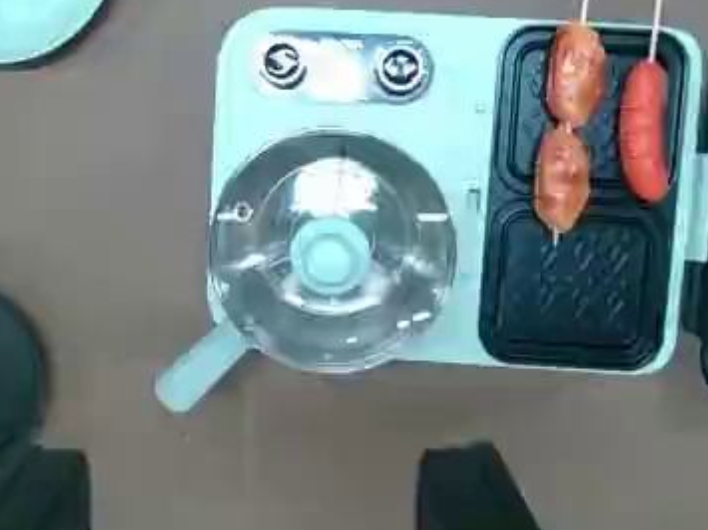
Q: Which of the surface at (242, 34) and the surface at (531, 471) is at the front, depth-wise?
A: The surface at (242, 34)
Q: What's the distance from my viewpoint to the surface at (284, 403), in metres?
A: About 0.654 m
Q: So how far away from us is the surface at (433, 262) in this picture, in metres?
A: About 0.513 m
Q: What's the depth to the surface at (375, 130), in metres?
A: About 0.568 m
Q: what depth is the surface at (567, 182) at
[metres]
A: About 0.554 m
Q: I want to know how far the surface at (194, 22) is from the camera. [metres]
A: About 0.606 m
Q: Work out how far the surface at (433, 262) is from the surface at (194, 22). [metres]
A: About 0.281 m
